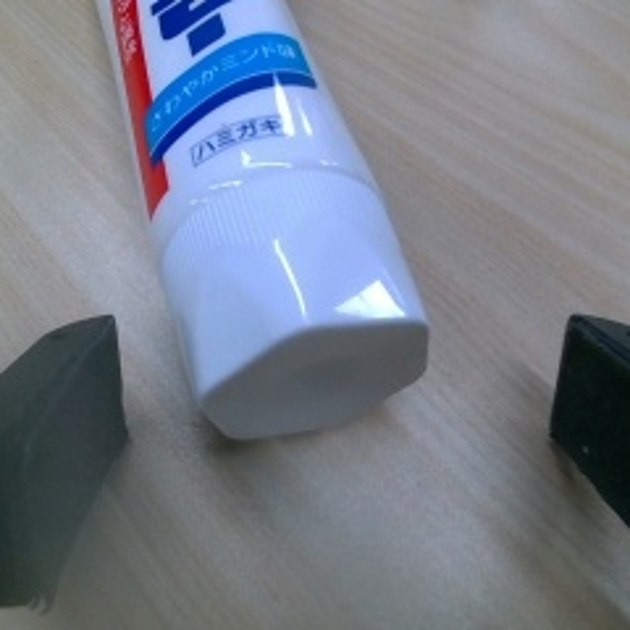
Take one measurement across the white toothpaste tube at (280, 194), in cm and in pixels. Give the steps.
Actual size ≈ 3.3 cm
Endpoints: (154, 229), (369, 170)
Size in the image = √((369 - 154)² + (229 - 170)²) = 223 px
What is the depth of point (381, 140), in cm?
13.8
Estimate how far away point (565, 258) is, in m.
0.121
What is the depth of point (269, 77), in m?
0.089
